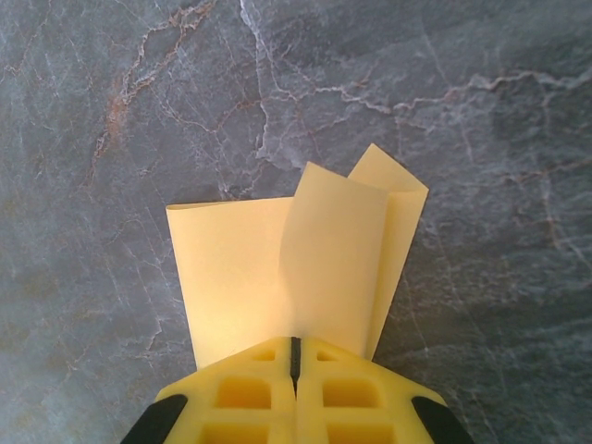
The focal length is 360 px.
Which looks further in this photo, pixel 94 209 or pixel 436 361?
pixel 94 209

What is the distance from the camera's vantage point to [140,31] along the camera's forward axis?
102 millimetres

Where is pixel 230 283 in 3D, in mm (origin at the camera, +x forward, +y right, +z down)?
(107, -20, 19)

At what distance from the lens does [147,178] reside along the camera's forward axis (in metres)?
0.12

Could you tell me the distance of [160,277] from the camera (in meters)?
0.12

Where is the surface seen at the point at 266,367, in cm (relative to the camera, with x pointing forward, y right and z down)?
(7.3, -0.7, 3.0)

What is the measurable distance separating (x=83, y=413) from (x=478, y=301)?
222mm

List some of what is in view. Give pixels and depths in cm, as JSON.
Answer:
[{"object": "bench", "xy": [112, 93], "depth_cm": 11.6}]

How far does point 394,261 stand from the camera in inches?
2.92

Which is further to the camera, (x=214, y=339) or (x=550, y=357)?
(x=214, y=339)

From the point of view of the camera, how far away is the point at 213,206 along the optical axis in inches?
3.94

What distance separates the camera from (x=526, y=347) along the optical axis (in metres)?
0.06

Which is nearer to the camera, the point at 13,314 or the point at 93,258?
the point at 93,258

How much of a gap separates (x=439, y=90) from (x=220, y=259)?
0.242ft

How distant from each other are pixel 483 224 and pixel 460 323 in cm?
2.0

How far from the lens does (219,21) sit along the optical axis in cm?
8.5

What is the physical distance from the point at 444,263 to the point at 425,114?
0.03m

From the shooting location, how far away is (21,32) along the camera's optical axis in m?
0.14
